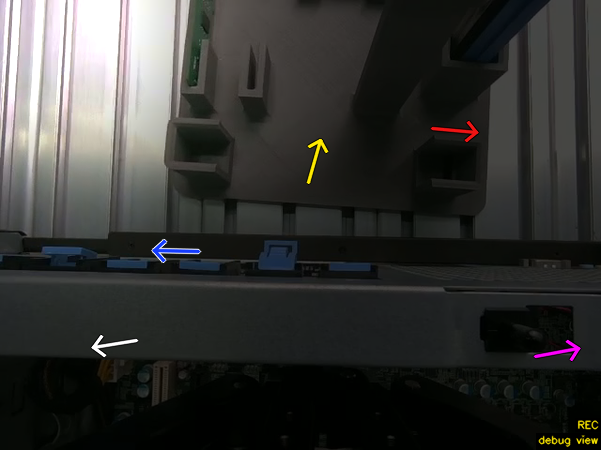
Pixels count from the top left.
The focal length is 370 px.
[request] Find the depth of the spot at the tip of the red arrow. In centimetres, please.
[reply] around 24.8cm
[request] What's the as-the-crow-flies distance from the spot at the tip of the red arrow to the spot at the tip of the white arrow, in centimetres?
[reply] around 25.3cm
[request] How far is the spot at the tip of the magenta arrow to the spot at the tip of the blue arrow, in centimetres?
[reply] around 22.0cm
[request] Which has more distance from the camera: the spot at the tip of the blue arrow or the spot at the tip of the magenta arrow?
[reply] the spot at the tip of the blue arrow
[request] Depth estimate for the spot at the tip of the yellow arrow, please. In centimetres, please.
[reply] around 24.9cm
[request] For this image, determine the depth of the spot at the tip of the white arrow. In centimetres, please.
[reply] around 7.8cm
